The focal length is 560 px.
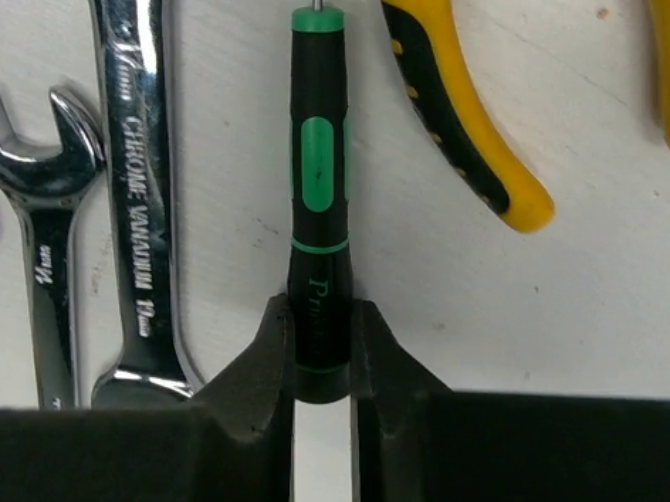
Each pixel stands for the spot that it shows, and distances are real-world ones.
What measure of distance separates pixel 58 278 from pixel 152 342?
1.19 inches

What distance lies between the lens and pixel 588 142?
4.77 inches

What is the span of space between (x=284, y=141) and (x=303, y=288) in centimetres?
3.4

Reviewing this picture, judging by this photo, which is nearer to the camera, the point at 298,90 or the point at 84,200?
the point at 298,90

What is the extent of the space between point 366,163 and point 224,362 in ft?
0.25

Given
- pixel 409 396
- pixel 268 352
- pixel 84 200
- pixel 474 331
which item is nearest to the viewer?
pixel 409 396

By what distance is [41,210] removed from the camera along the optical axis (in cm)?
13.3

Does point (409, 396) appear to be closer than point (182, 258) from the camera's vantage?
Yes

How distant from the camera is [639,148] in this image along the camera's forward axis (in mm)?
121

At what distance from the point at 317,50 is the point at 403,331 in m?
0.08

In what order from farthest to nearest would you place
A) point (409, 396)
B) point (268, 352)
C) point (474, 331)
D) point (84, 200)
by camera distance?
point (474, 331) → point (84, 200) → point (268, 352) → point (409, 396)

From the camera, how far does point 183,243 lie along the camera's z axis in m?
0.14

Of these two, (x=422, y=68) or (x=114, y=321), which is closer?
(x=422, y=68)

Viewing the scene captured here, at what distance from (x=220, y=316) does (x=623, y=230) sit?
10.6 centimetres

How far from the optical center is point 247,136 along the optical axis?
4.88 inches

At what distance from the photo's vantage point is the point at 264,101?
119 millimetres

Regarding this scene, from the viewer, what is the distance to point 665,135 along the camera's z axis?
0.12 meters

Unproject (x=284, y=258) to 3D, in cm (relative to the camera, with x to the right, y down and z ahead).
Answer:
(-1.3, 0.2, 14.3)

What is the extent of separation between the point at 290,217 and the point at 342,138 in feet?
0.10

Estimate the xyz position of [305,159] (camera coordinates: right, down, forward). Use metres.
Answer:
(-0.006, -0.019, 0.112)

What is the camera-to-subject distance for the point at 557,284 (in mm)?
144

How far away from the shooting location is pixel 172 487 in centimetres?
3.9

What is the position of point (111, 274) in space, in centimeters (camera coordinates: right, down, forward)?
(-5.9, 0.6, 14.8)
